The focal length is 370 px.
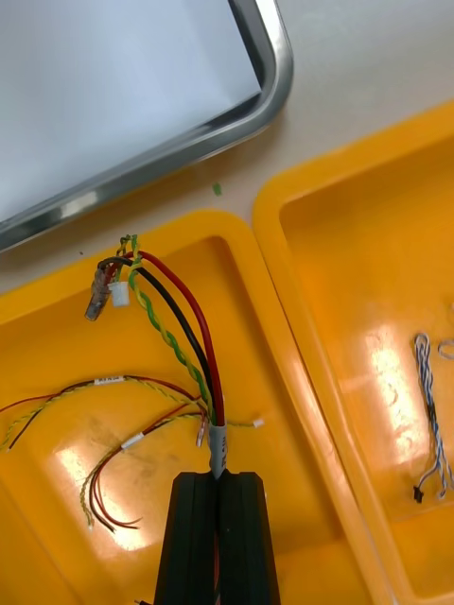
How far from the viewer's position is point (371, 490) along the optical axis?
0.25 metres

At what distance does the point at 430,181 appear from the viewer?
258 mm

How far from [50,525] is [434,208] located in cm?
42.0

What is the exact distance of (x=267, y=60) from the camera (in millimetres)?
222

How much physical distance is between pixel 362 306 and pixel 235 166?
0.14 m

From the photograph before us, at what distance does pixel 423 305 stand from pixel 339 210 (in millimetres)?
99

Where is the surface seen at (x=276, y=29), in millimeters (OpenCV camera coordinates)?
(33, -155, 209)

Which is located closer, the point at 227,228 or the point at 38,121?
the point at 227,228

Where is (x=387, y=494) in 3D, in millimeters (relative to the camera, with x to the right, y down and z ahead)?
(149, 171, 328)

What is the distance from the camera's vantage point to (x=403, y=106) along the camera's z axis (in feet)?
0.81

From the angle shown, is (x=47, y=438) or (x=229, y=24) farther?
(x=47, y=438)

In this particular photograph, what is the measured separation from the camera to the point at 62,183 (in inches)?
10.29

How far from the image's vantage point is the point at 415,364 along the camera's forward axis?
0.29 meters

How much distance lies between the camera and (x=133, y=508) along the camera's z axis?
1.101 ft

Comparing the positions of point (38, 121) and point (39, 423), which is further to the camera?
point (39, 423)

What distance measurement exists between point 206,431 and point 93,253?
0.17 m

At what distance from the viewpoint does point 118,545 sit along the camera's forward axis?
348 mm
